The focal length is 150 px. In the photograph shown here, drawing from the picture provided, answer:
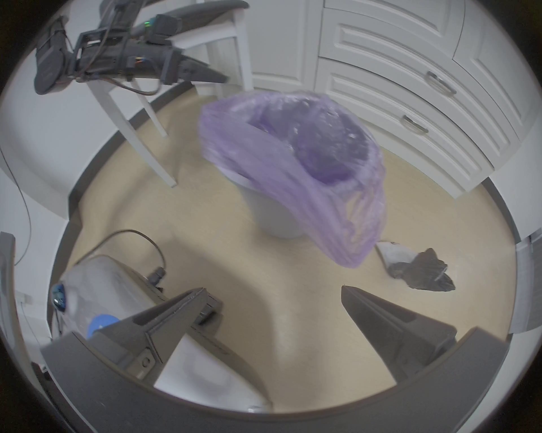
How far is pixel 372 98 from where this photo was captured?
35.9cm

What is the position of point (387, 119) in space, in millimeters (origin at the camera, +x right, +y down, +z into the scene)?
(430, -363, 384)

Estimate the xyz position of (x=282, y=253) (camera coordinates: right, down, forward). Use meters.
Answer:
(0.028, 0.090, 0.355)

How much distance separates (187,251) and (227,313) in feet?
0.64

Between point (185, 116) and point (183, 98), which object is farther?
point (183, 98)

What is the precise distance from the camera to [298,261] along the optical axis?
0.34 m

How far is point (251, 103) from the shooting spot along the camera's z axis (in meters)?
0.21

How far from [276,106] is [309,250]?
32.5 centimetres

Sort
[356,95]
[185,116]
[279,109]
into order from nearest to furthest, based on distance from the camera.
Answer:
[279,109] < [356,95] < [185,116]

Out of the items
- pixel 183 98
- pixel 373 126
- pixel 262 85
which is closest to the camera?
pixel 373 126

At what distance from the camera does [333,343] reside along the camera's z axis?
261 mm

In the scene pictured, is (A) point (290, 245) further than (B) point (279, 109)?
Yes

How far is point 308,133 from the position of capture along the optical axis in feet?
0.79

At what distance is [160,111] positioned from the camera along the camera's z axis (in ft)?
2.38

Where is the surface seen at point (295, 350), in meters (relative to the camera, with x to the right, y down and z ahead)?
(0.057, 0.307, 0.262)

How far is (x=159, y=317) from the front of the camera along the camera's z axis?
0.05 m

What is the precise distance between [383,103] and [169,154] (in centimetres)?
86.4

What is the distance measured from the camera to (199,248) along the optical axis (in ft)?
1.20

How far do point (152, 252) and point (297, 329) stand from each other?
17.84 inches

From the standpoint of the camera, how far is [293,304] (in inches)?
12.05

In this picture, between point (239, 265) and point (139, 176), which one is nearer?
point (239, 265)

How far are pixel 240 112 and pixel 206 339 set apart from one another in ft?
1.07

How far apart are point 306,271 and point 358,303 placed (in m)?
0.28
